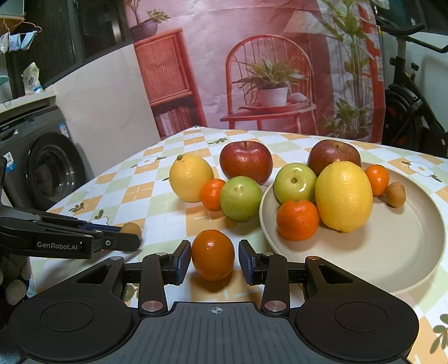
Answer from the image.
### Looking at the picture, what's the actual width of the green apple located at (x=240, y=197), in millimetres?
About 41 millimetres.

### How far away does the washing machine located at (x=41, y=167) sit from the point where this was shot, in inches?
About 34 inches.

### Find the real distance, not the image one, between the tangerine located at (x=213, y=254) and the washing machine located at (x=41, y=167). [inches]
About 48 inches.

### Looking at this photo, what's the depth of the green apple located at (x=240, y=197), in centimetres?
About 19 centimetres.

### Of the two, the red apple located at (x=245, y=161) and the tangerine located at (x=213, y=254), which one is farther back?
The red apple.

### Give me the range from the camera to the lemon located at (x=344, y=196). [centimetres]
About 14 centimetres.

